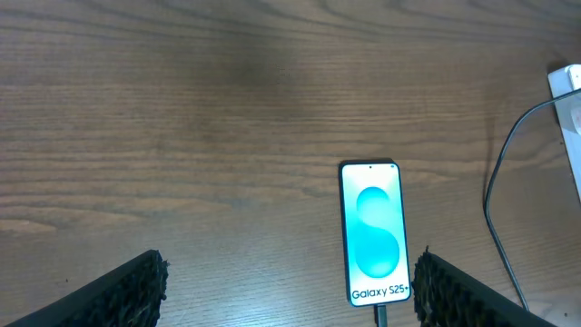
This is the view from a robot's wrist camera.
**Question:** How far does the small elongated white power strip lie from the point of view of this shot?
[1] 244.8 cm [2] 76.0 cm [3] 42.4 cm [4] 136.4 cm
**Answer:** 3

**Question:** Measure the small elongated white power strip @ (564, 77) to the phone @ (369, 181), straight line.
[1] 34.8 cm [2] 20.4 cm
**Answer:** 1

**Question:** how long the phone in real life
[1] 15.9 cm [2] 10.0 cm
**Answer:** 1

